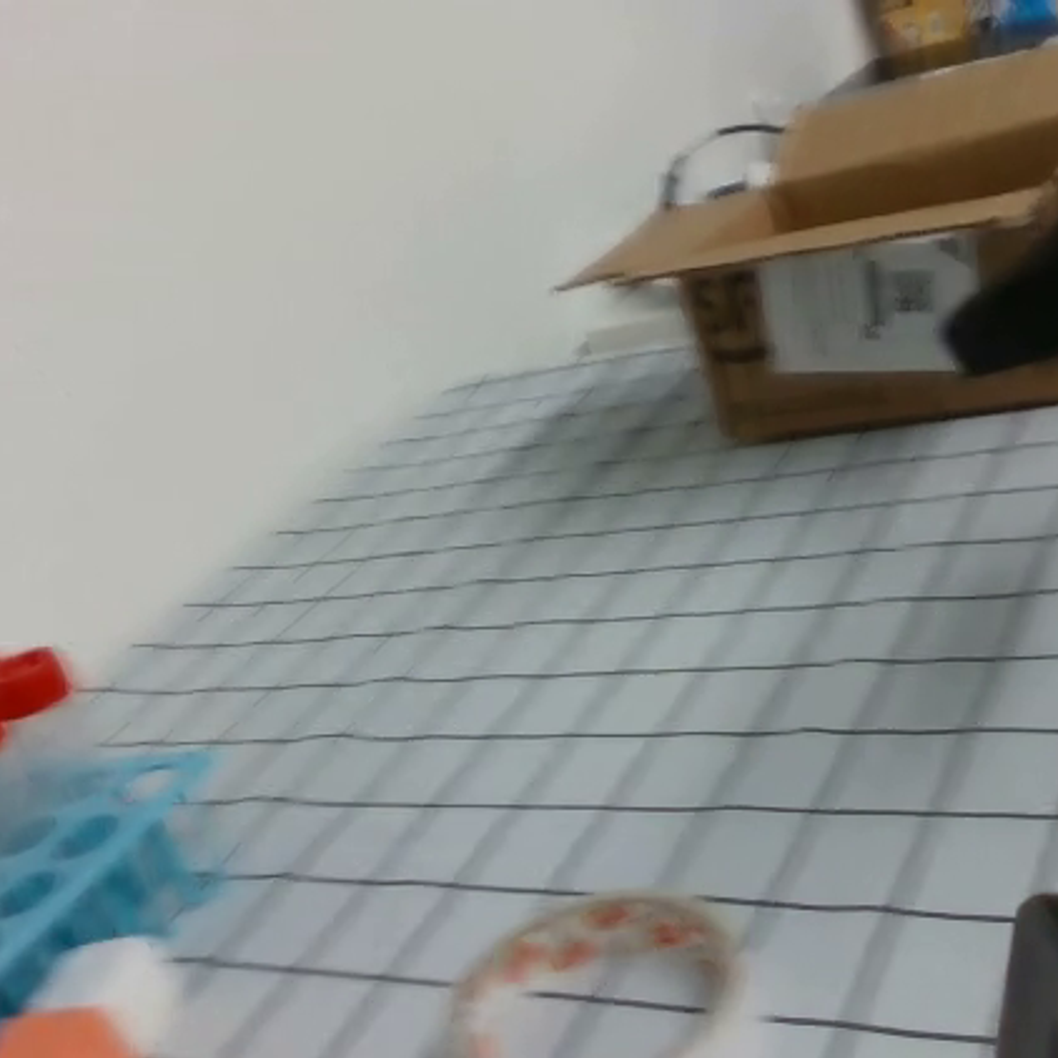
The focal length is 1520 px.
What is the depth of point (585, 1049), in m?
0.44
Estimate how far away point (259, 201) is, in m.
1.03
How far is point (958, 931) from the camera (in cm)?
43.6
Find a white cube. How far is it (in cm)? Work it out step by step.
Position in the image: (129, 979)
Edge pixels: (61, 961), (176, 1011)
Size in the image = √((176 − 61)² + (1011 − 961)²) = 125 px
Real size ≈ 4.2 cm
Distance = focal length × real size ÷ size in the image = 1520 × 4.2 ÷ 125 = 51.1 cm
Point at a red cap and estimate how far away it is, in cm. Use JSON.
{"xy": [28, 678], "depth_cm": 56.2}
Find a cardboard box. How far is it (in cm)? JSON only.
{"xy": [821, 282], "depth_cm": 76.8}
